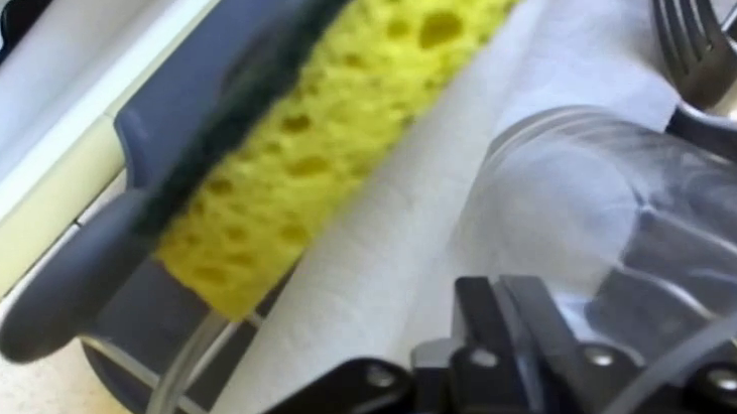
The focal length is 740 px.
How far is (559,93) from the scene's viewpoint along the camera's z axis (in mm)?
249

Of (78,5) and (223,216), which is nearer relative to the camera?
(223,216)

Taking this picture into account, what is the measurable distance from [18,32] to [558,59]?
11.68 inches

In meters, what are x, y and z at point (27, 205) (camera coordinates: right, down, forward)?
(-0.121, 0.000, 0.263)

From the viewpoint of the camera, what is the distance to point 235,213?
0.325ft

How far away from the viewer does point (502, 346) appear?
13.4cm

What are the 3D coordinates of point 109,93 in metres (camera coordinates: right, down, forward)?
(-0.098, -0.043, 0.281)

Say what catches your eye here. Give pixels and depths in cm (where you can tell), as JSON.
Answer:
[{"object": "yellow sponge", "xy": [359, 118], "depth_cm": 9.4}, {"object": "fork", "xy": [695, 39], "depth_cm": 26.3}, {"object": "clear glass cup", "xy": [560, 188]}]

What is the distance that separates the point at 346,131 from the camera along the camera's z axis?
0.094 m

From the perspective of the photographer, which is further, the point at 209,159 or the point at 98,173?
the point at 98,173

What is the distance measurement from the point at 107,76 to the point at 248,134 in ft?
0.697

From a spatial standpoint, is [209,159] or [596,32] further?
[596,32]

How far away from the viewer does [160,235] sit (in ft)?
0.343

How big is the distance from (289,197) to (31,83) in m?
0.352

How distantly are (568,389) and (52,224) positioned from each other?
0.652ft

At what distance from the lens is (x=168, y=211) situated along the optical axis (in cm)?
10.2

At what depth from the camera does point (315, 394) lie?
0.114 metres

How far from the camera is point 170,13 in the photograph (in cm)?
29.4
